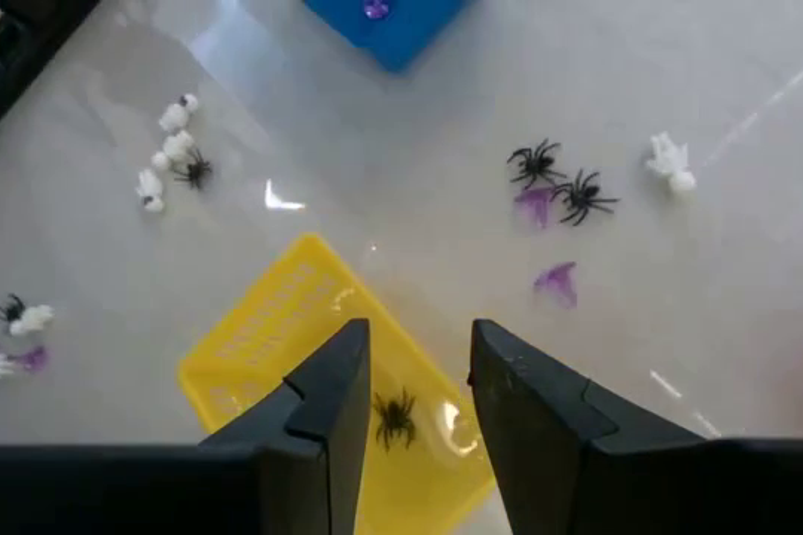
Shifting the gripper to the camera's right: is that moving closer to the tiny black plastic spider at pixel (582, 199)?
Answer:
yes
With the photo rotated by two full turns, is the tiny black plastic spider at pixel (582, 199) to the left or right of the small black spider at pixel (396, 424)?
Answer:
right
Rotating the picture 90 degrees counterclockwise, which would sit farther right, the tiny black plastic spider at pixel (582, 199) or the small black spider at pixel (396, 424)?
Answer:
the small black spider
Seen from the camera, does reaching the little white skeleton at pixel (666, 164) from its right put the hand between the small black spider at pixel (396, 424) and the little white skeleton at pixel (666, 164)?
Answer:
no
